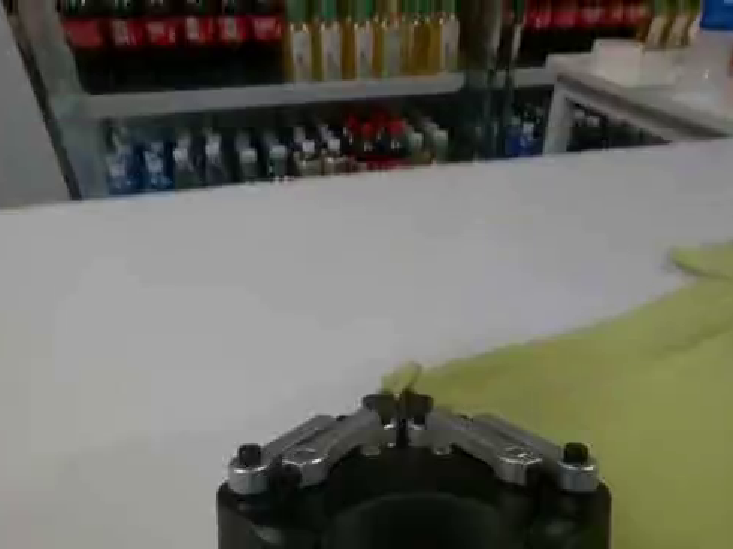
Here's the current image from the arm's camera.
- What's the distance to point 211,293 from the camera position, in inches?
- around 13.5 inches
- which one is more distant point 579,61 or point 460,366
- point 579,61
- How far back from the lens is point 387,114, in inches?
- around 52.4 inches
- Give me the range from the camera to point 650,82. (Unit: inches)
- around 36.1 inches
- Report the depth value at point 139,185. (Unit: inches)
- around 45.2 inches
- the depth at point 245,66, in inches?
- around 44.7 inches
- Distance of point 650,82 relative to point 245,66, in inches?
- around 33.3 inches
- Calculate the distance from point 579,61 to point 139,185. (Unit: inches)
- around 40.6 inches
